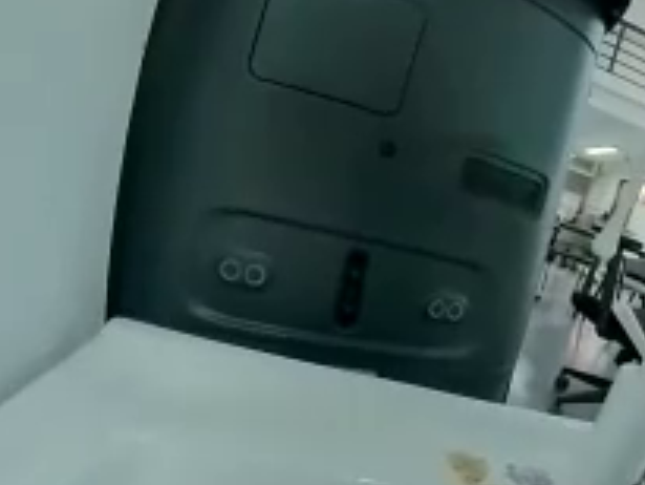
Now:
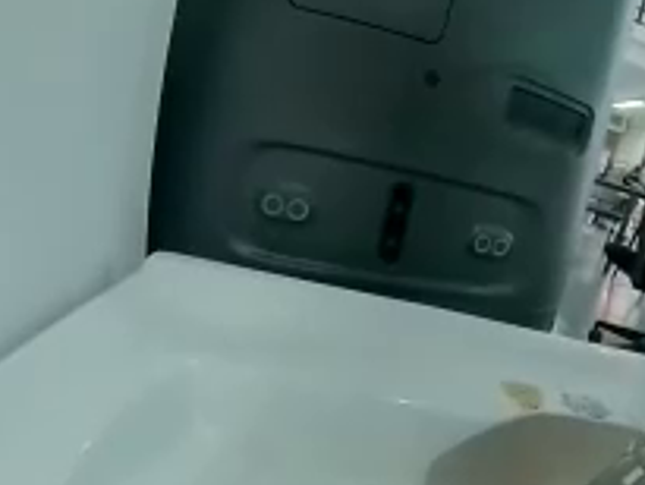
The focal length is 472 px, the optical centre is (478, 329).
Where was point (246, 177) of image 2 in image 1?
[205, 243]
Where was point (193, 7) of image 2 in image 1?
[159, 73]
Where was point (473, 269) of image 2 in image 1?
[428, 332]
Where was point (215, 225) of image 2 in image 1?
[174, 289]
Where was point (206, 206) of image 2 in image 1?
[165, 271]
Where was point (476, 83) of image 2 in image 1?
[432, 154]
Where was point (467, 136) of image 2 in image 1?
[423, 205]
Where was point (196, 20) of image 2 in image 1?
[161, 86]
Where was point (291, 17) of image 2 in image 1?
[252, 87]
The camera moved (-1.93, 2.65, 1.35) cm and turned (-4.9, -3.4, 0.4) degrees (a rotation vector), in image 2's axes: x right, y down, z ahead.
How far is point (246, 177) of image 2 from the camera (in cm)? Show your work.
In image 1: (205, 243)
Lens distortion: too large to triangulate
Depth ≈ 42.4 cm
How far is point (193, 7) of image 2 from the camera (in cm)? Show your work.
In image 1: (159, 73)
Lens distortion: too large to triangulate
Depth ≈ 35.4 cm
